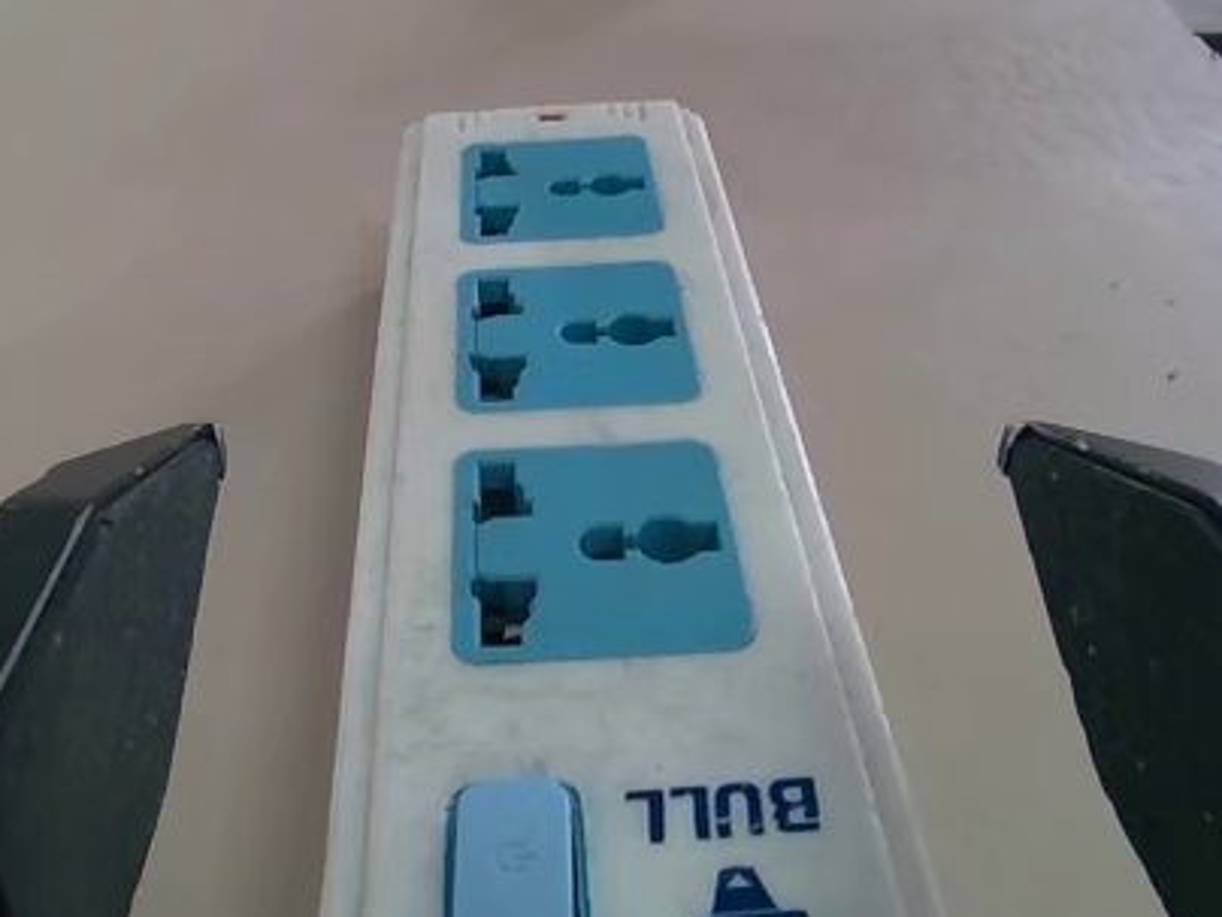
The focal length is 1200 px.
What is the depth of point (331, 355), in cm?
22.6
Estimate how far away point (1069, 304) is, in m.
0.223
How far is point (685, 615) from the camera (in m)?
0.132
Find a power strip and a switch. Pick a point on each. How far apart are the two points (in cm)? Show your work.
Power strip: pixel (627, 845), depth ~ 11.2 cm
Switch: pixel (512, 827), depth ~ 11.1 cm
Difference across the image ~ 1.1 cm
Depth difference = 11.2 - 11.1 = 0.1 cm
Distance = sqrt(difference across the image**2 + depth difference**2) = sqrt(1.1**2 + 0.1**2) = 1.1 cm
